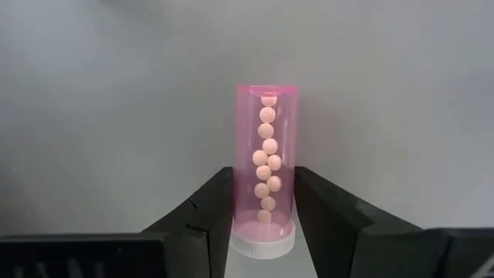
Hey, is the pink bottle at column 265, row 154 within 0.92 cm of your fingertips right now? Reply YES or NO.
NO.
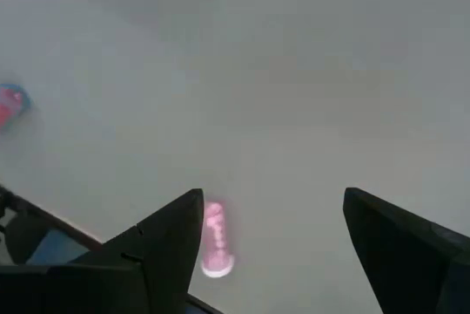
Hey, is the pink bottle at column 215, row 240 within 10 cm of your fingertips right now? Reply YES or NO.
NO.
